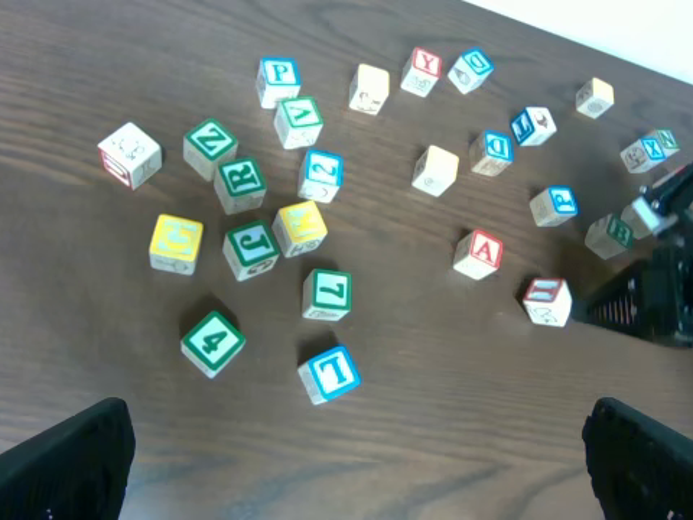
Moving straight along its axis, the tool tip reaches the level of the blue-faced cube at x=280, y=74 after thirty-six centimetres.
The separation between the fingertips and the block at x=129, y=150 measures thirty-one centimetres.
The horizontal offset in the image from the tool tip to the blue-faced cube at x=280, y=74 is six centimetres to the left.
